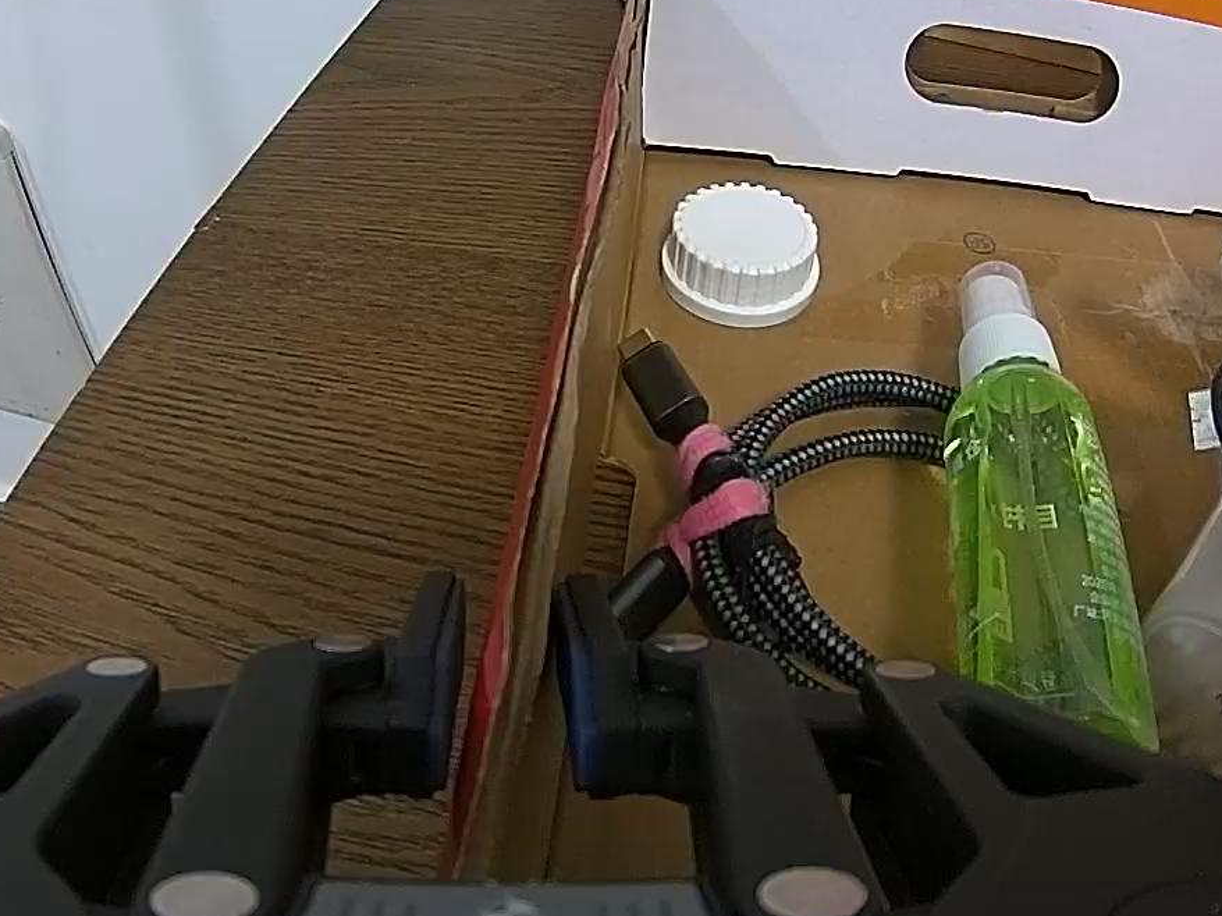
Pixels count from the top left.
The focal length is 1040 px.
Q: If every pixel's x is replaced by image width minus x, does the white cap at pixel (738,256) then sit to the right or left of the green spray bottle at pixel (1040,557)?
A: right
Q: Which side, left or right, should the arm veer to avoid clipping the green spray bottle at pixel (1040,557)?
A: left
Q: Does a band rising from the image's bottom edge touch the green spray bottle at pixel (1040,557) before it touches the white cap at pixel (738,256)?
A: yes
